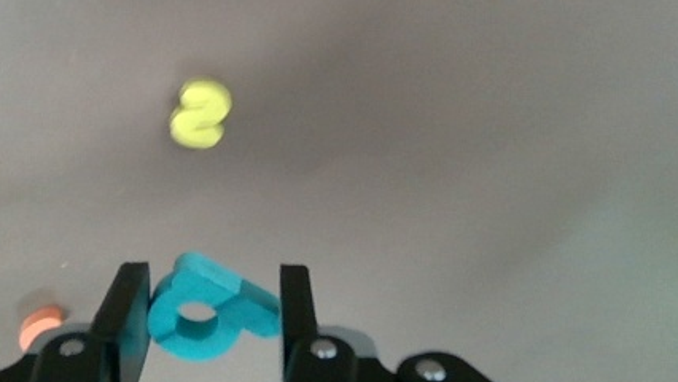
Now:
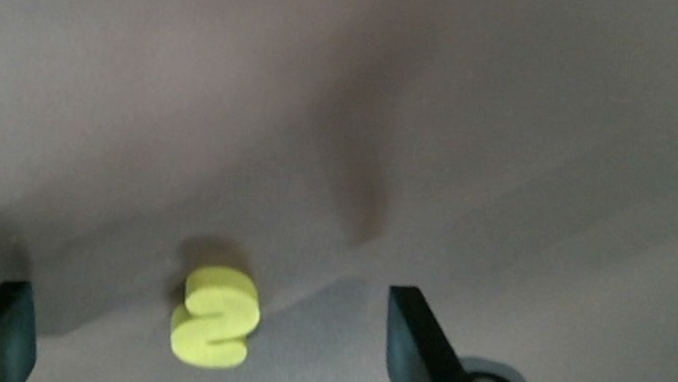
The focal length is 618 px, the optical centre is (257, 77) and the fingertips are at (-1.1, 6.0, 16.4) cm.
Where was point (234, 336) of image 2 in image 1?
[211, 123]
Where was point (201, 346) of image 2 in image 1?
[190, 131]
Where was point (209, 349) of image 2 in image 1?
[195, 132]
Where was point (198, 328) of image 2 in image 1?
[187, 117]
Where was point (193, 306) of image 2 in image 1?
[185, 100]
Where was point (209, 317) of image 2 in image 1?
[195, 109]
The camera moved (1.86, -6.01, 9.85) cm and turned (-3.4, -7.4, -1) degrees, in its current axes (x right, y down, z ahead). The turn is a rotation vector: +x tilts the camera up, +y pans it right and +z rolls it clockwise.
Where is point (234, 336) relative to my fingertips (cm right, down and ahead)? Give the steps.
Same point in image 1: (211, 123)
Lens distortion: small
Without the rotation = (211, 123) rotated by (3.4, 7.4, 1) degrees = (290, 86)
Parallax in y = 86 - 336 = -250 px
Pixels from centre = 86 - 77 = 9 px
Depth = (focal length * move down - pixels from centre * move ahead) / parallax = (618 * (-6.01) - 9 * 9.85) / (-250) = (-3714.18 - 88.65) / (-250) = -3802.83 / (-250) = 15.2 cm
Right of the camera = (x - centre x) * depth / focal length = (234 - 257) * 15.2 / 618 = -0.6 cm
Down from the camera = (y - centre y) * depth / focal length = (336 - 77) * 15.2 / 618 = 6.4 cm
Offset = (right, down, depth) - fingertips = (-0.6, 6.4, 15.2) - (-1.1, 6.0, 16.4) = (0.5, 0.4, -1.2) cm
Would closing now pinch that exact spot? yes
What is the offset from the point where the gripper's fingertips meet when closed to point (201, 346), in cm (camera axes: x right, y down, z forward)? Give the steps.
Same point in image 1: (190, 131)
Lens distortion: small
Without the rotation = (190, 131) rotated by (3.4, 7.4, 1) degrees = (270, 93)
Parallax in y = 93 - 346 = -253 px
Pixels from centre = 93 - 77 = 16 px
Depth = (focal length * move down - pixels from centre * move ahead) / parallax = (618 * (-6.01) - 16 * 9.85) / (-253) = (-3714.18 - 157.6) / (-253) = -3871.78 / (-253) = 15.3 cm
Right of the camera = (x - centre x) * depth / focal length = (201 - 257) * 15.3 / 618 = -1.4 cm
Down from the camera = (y - centre y) * depth / focal length = (346 - 77) * 15.3 / 618 = 6.7 cm
Offset = (right, down, depth) - fingertips = (-1.4, 6.7, 15.3) - (-1.1, 6.0, 16.4) = (-0.3, 0.7, -1.1) cm
Would closing now pinch that exact spot? yes
